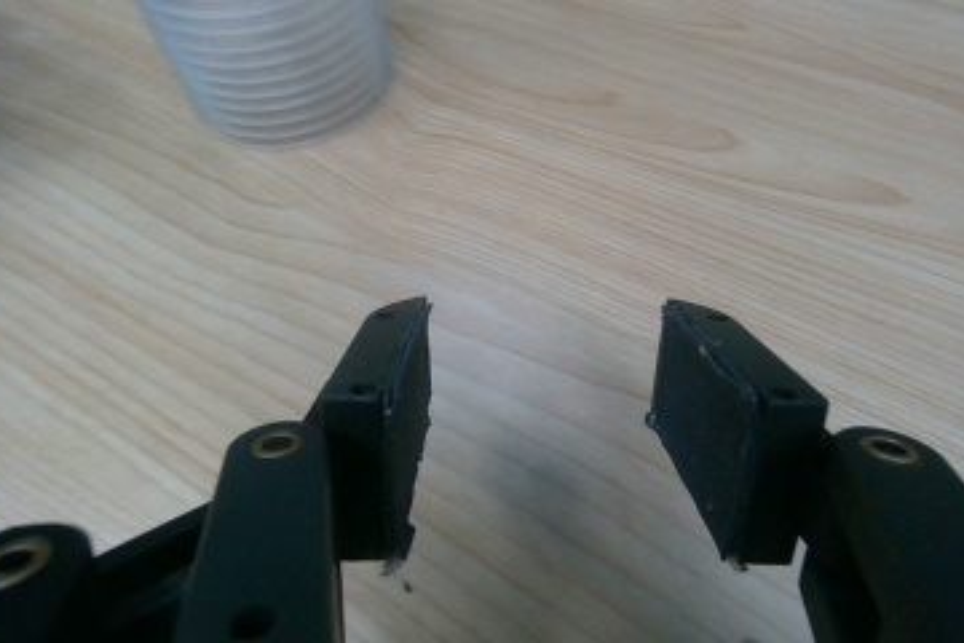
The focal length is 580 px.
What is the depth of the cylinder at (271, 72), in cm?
17.6
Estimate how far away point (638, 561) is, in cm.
12.0
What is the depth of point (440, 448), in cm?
13.4
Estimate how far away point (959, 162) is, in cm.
17.7
